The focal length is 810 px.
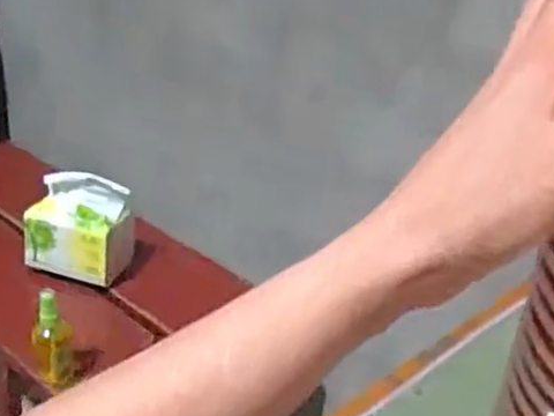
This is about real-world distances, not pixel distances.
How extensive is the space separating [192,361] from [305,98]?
0.870m

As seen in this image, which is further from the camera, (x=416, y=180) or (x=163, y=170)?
(x=163, y=170)

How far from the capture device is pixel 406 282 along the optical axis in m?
0.281

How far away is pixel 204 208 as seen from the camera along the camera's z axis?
119.2 centimetres

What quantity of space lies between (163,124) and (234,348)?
3.251ft

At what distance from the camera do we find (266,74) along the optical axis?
1.153 meters

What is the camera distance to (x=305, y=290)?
0.283 metres

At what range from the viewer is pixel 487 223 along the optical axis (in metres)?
0.281

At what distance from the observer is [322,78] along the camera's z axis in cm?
110.5

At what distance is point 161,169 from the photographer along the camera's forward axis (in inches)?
48.90

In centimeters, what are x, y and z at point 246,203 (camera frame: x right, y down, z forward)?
(-4.6, -0.5, 116.1)

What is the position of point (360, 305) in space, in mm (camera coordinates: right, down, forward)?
(27, 33, 279)

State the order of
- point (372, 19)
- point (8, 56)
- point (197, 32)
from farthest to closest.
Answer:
point (8, 56) > point (197, 32) > point (372, 19)

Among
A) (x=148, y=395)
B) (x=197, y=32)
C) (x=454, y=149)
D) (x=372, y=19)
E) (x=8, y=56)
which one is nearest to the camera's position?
(x=148, y=395)

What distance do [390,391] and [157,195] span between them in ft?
2.168

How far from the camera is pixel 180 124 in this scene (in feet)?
4.015

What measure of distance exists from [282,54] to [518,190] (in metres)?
0.889

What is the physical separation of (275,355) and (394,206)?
6.8 cm

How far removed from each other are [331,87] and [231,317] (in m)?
0.840

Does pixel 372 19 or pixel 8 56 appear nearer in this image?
pixel 372 19

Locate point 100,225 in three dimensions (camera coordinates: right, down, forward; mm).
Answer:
(-232, 23, 1043)

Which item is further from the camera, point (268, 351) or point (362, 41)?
point (362, 41)

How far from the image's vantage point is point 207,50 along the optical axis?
1.198m
